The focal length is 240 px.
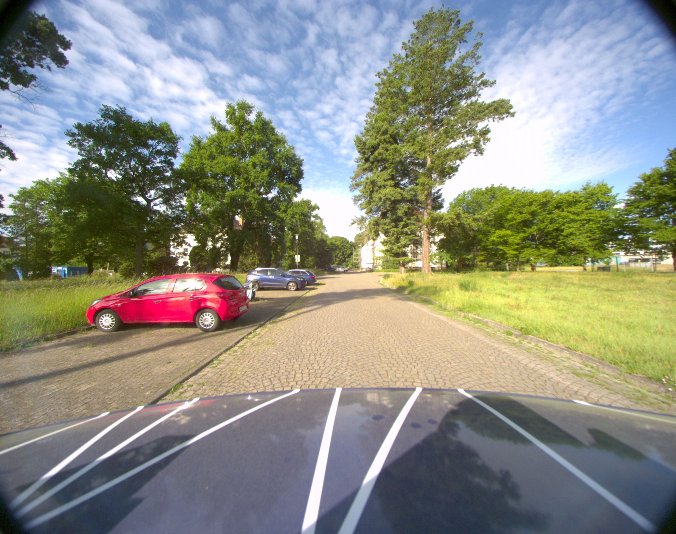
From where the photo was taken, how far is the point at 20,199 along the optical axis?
32.4m

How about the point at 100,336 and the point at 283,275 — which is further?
the point at 283,275

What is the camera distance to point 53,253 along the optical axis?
3504 centimetres

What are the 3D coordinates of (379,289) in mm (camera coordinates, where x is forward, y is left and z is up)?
(16880, -2864, -1411)

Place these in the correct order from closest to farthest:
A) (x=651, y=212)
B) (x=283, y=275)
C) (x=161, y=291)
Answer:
(x=161, y=291), (x=283, y=275), (x=651, y=212)

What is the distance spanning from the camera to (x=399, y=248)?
2709 centimetres

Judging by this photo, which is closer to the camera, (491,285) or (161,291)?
(161,291)

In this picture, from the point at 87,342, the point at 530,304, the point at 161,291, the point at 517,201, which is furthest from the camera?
the point at 517,201

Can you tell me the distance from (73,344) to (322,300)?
8.21 metres

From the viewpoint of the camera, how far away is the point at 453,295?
10667 mm

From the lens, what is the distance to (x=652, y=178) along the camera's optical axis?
1985 cm

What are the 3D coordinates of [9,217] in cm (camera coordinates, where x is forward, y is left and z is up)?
(3367, 4673, 745)

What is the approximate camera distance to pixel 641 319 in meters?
6.51

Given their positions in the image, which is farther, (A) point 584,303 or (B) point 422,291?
(B) point 422,291

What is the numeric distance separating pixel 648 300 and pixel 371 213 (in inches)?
1023

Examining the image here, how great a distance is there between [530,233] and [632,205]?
328 inches

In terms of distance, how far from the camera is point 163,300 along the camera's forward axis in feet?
19.6

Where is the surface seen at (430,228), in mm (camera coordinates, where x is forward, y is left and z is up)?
(27101, -10395, 4735)

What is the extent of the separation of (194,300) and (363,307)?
5.72m

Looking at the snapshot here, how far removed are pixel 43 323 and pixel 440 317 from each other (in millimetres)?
10913

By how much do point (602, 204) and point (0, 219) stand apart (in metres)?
75.2

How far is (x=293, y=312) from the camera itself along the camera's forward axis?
9339mm

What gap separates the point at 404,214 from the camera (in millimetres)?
28910
